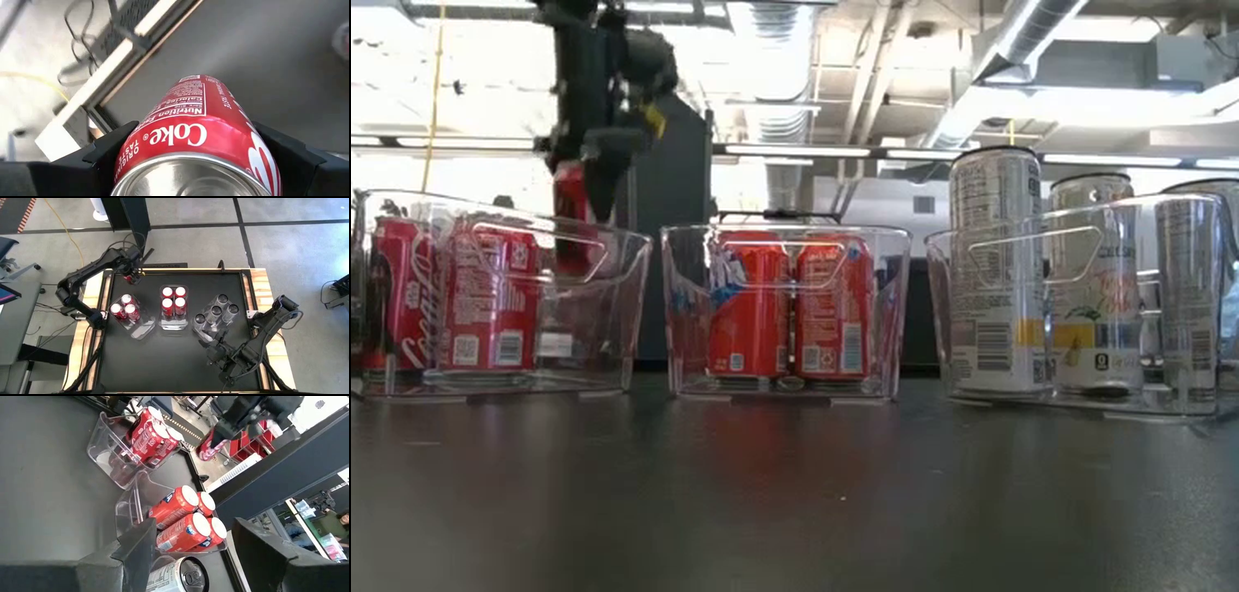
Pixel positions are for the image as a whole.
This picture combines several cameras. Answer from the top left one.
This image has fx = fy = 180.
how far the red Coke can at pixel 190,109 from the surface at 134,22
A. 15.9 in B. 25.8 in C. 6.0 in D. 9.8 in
D. 9.8 in
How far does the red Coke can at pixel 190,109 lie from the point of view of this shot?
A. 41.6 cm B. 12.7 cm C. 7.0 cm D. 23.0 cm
C. 7.0 cm
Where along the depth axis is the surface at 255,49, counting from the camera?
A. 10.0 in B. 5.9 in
A. 10.0 in
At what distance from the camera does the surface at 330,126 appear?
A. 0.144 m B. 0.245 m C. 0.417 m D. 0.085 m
B. 0.245 m
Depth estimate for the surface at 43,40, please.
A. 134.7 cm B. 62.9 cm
A. 134.7 cm
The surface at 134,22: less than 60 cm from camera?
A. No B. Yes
B. Yes
